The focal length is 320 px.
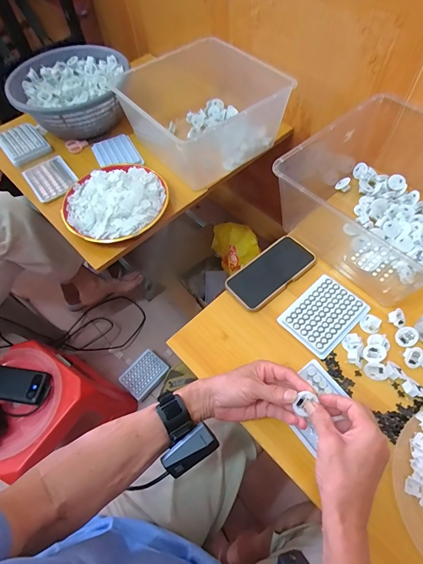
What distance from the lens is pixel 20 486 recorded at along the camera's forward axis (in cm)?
31.9

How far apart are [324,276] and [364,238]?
0.10 m

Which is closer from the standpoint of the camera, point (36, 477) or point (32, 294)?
point (36, 477)

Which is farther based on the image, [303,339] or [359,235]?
[359,235]

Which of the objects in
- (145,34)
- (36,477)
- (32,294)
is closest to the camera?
(36,477)

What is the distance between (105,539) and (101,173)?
0.60 m

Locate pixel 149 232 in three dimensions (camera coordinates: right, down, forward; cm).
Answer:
(-12.1, -9.7, 63.4)

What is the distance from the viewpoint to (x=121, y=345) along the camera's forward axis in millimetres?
983

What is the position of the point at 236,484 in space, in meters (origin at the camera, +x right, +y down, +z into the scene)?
(0.040, 0.323, 0.491)

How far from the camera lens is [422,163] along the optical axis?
1.960 feet

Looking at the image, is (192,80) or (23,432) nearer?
(23,432)

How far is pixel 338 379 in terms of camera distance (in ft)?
1.54

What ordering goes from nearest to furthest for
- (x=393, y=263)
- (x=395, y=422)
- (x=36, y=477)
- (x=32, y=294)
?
1. (x=36, y=477)
2. (x=395, y=422)
3. (x=393, y=263)
4. (x=32, y=294)

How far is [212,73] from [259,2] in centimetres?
17.9

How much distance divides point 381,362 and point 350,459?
190 mm

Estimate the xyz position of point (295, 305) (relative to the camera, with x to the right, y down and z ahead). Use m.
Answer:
(0.140, 0.039, 0.522)

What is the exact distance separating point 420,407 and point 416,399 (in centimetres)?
1.1

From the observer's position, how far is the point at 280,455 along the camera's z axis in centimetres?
43.7

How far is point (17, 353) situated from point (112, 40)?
2.852 feet

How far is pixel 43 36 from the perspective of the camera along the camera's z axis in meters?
1.03

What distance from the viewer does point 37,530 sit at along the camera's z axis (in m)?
0.30

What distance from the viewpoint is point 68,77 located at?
70.8 cm

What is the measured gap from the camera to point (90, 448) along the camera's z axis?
0.36 meters
